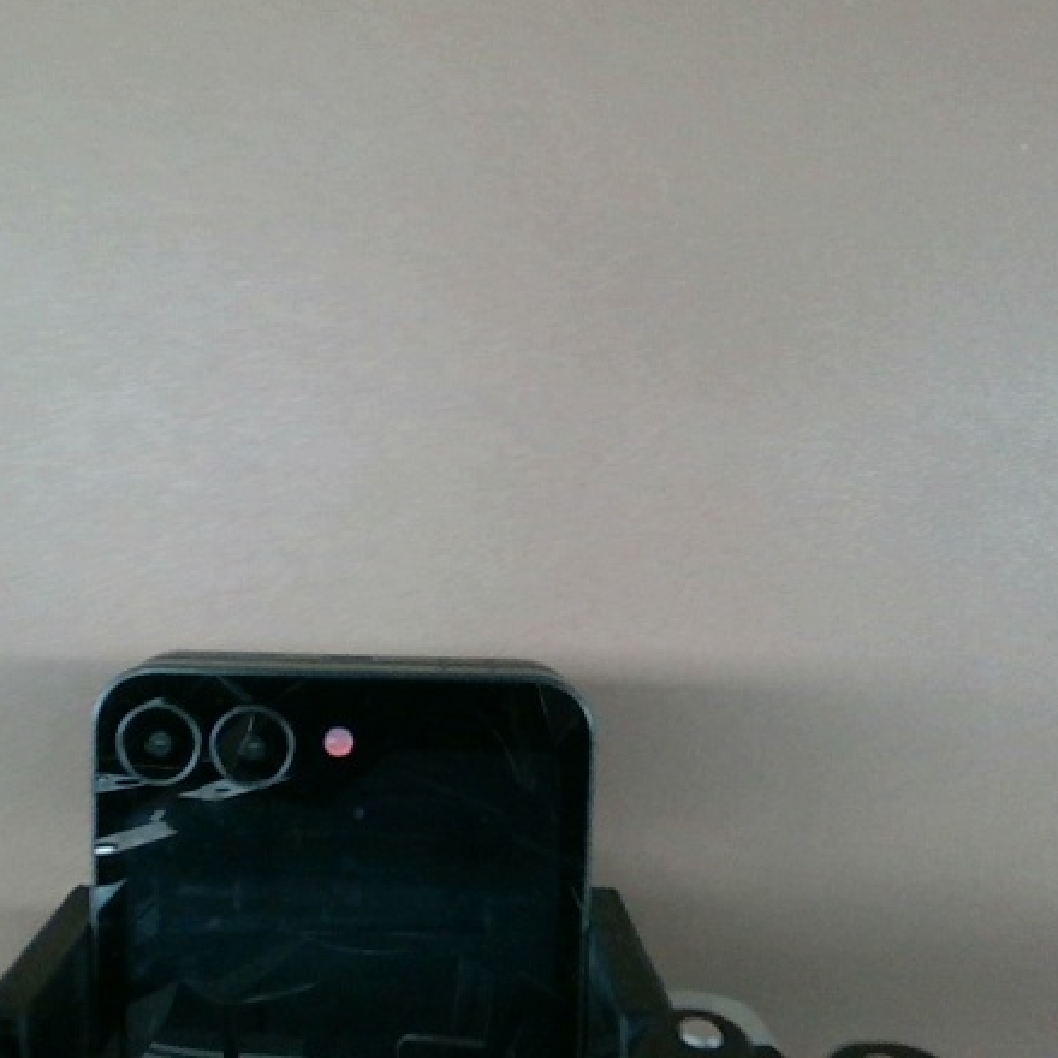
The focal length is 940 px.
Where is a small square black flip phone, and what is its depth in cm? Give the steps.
Location: (340, 850)
Endpoints: (97, 895), (585, 895)
Apparent size = 585 - 97 = 488 px
Physical size ≈ 7.1 cm
Depth = focal length · physical size / apparent size = 940 · 7.1 / 488 = 13.7 cm
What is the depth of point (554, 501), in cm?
19.0
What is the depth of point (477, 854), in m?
0.135
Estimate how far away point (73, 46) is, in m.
0.183
